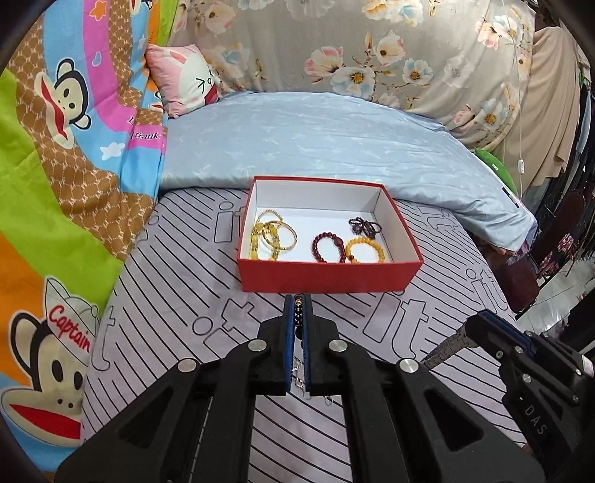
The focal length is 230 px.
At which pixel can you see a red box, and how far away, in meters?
(327, 276), 0.261 meters

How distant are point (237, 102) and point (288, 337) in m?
1.01

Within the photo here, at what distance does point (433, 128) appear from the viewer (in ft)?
3.15

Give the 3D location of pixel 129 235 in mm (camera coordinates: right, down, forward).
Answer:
(-316, -11, 347)

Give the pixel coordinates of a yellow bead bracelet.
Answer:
[367,250]

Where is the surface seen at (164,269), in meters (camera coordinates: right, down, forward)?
(-0.192, 0.041, 0.290)

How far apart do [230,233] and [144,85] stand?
678mm

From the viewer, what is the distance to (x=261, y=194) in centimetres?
38.7

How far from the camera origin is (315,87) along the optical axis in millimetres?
950

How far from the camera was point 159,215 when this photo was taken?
0.37 metres

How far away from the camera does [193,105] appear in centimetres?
73.2

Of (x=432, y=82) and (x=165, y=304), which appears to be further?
(x=432, y=82)

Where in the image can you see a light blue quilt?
(334,137)

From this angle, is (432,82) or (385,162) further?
(432,82)

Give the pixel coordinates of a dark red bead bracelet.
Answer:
(327,248)

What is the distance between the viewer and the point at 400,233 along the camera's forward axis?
32.0 cm

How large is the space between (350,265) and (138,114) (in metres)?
0.72

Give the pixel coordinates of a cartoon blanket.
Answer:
(66,148)

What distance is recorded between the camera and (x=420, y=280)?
0.32m

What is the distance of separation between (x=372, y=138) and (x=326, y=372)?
730 millimetres

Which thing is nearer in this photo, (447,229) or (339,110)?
(447,229)

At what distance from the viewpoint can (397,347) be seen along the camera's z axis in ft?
0.79
